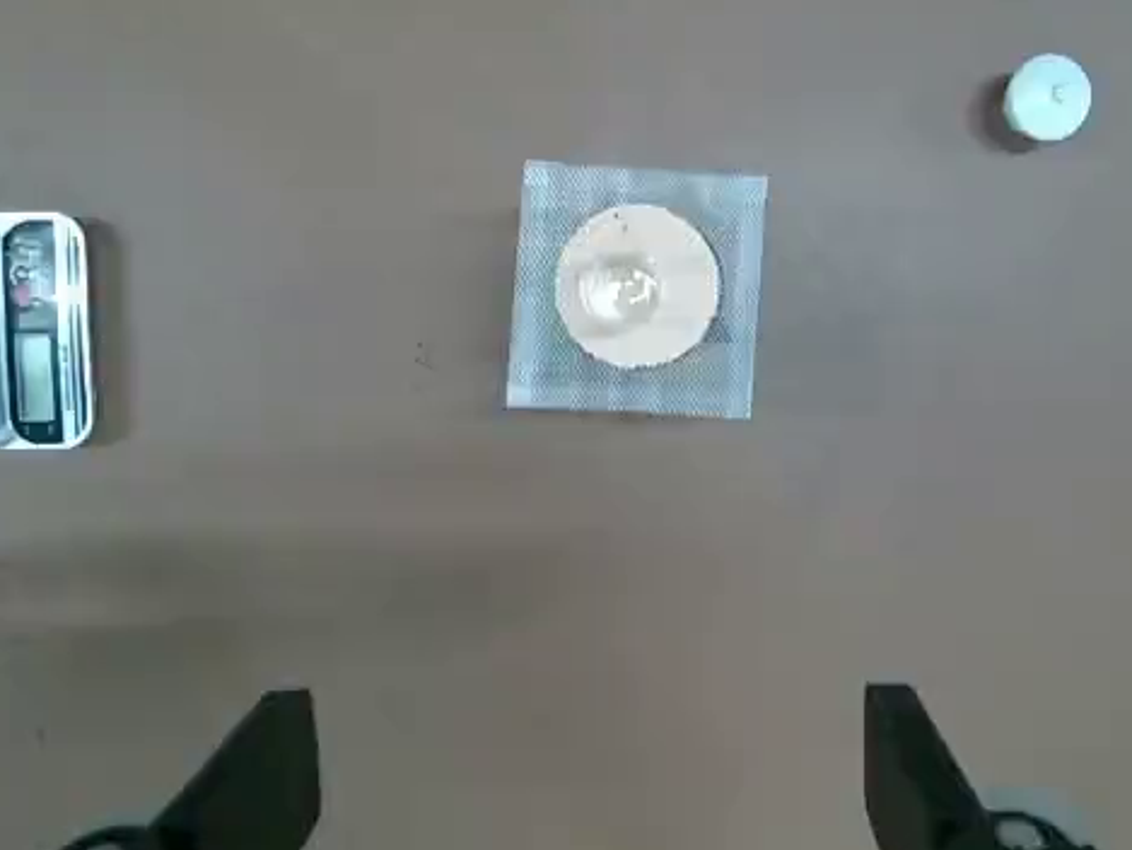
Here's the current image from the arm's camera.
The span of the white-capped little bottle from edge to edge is 2.1 inches.
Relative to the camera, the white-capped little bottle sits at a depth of 22.2 inches.
